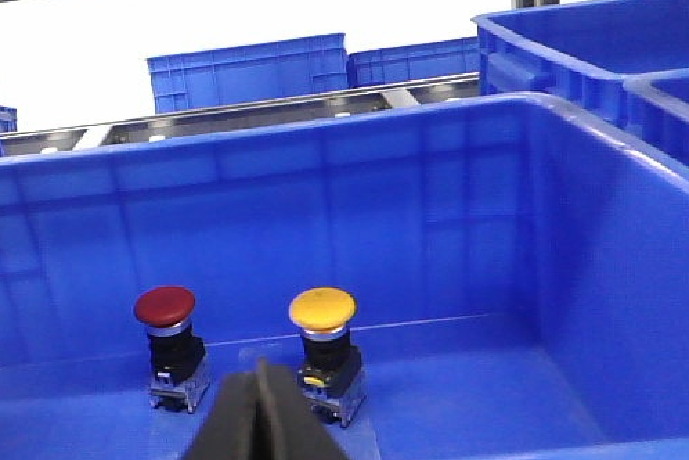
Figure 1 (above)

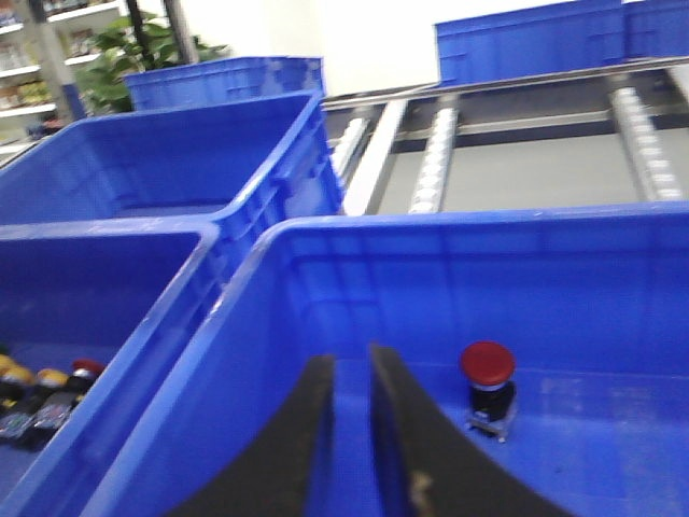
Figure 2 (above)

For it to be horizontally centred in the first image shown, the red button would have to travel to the right.
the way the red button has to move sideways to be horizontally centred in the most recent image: left.
